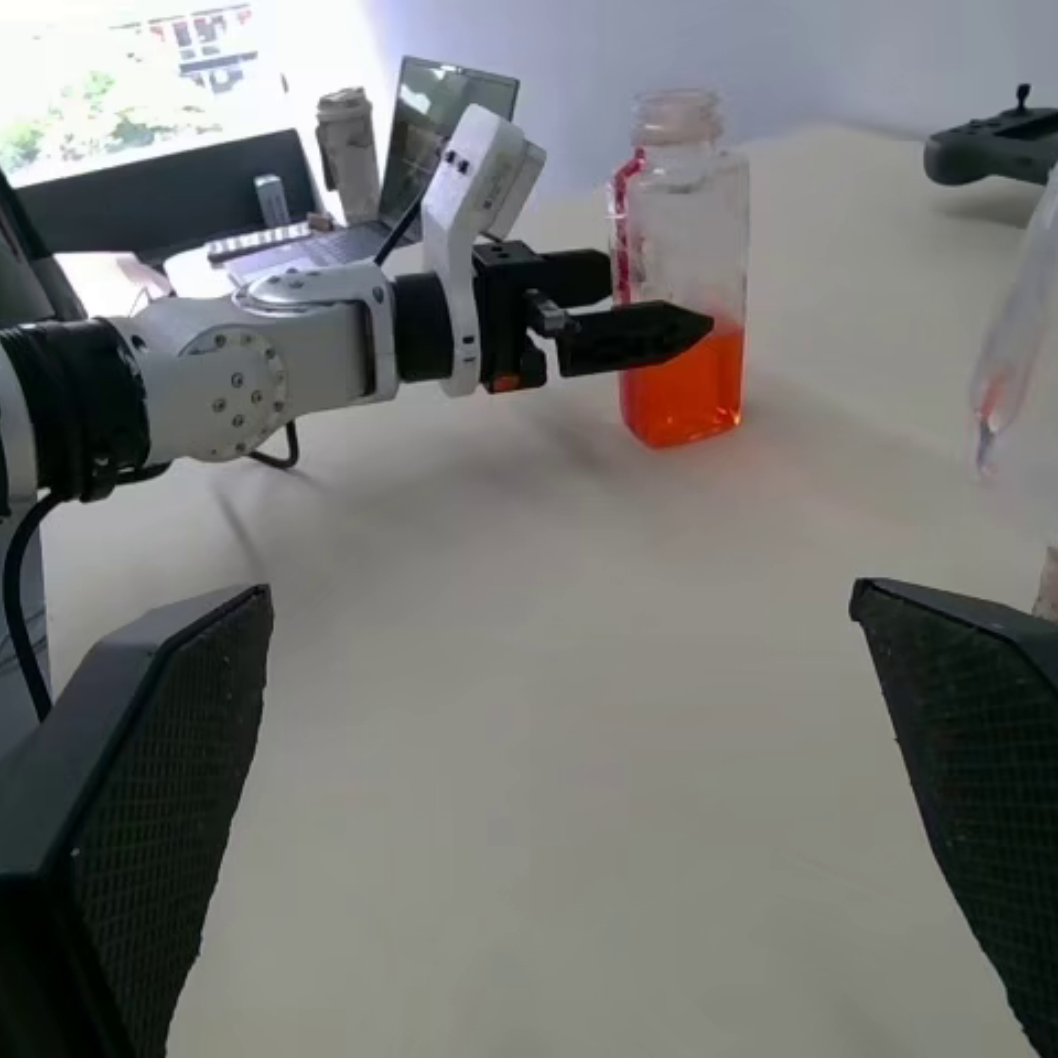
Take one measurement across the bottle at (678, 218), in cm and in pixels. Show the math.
Actual span: about 15.2 cm
Edge pixels: (678, 91), (678, 444)
Span in pixels = 444 - 91 = 353 px
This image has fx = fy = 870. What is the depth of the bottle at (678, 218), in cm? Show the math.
Distance from the camera = focal length * actual span / span in pixels = 870 * 15.2 / 353 = 37.5 cm
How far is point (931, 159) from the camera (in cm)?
57.4
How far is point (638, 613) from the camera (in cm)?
32.9
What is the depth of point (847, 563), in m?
0.333
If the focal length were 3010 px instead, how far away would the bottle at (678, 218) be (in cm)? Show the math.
Distance from the camera = focal length * actual span / span in pixels = 3010 * 15.2 / 353 = 129.6 cm
